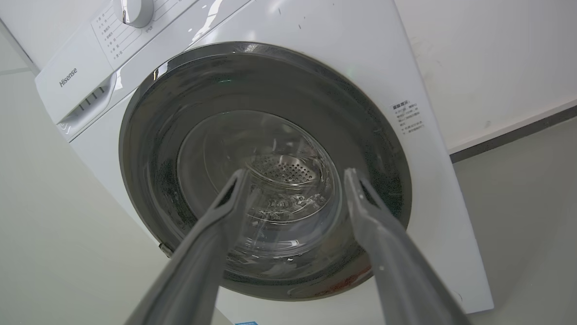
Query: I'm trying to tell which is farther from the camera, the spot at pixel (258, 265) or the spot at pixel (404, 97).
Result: The spot at pixel (258, 265)
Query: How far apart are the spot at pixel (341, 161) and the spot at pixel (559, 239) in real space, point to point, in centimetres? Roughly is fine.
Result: 61 centimetres
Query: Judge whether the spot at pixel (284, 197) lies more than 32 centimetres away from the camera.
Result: Yes
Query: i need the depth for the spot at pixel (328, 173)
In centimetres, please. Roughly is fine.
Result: 41 centimetres
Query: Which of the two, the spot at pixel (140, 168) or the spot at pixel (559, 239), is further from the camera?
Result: The spot at pixel (559, 239)
